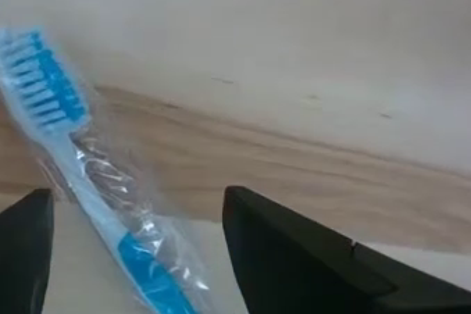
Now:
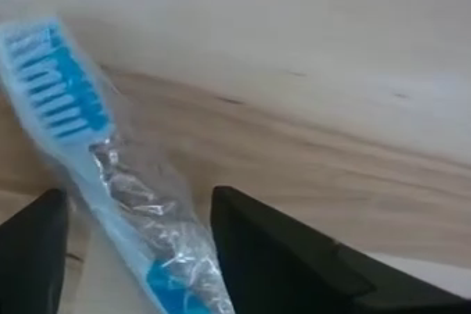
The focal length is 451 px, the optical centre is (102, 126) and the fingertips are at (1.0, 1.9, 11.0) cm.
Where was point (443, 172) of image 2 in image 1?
[354, 162]
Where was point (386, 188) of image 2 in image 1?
[306, 176]
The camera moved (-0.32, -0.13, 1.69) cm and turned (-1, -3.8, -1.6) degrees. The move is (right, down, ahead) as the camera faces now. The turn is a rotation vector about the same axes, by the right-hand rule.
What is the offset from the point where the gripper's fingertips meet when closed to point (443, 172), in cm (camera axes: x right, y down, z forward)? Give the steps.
In image 1: (354, 162)
Lens distortion: small
Corrected for the turn = (354, 162) rotated by (1, 3.8, 1.6) degrees = (393, 163)
Parallax in x = 393 - 443 = -50 px
Pixels from centre = 393 - 102 = 291 px
Depth = (focal length · move right - pixels from centre · move ahead) / parallax = (451 · (-0.32) - 291 · 1.69) / (-50) = (-144.32 - 491.79) / (-50) = -636.11 / (-50) = 12.7 cm
Right of the camera = (x - centre x) · depth / focal length = (443 - 102) · 12.7 / 451 = 9.6 cm
Down from the camera = (y - centre y) · depth / focal length = (172 - 126) · 12.7 / 451 = 1.3 cm
Offset = (right, down, depth) - fingertips = (9.6, 1.3, 12.7) - (1.0, 1.9, 11.0) = (8.6, -0.6, 1.7) cm
If I closed now, would that point be between the fingertips? no
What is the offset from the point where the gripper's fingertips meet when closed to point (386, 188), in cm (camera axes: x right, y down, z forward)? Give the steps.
In image 1: (306, 176)
Lens distortion: small
Corrected for the turn = (306, 176) rotated by (1, 3.8, 1.6) degrees = (341, 176)
Parallax in x = 341 - 386 = -45 px
Pixels from centre = 341 - 102 = 239 px
Depth = (focal length · move right - pixels from centre · move ahead) / parallax = (451 · (-0.32) - 239 · 1.69) / (-45) = (-144.32 - 403.91) / (-45) = -548.23 / (-45) = 12.2 cm
Right of the camera = (x - centre x) · depth / focal length = (386 - 102) · 12.2 / 451 = 7.7 cm
Down from the camera = (y - centre y) · depth / focal length = (188 - 126) · 12.2 / 451 = 1.7 cm
Offset = (right, down, depth) - fingertips = (7.7, 1.7, 12.2) - (1.0, 1.9, 11.0) = (6.7, -0.2, 1.2) cm
If I closed now, would that point be between the fingertips? no
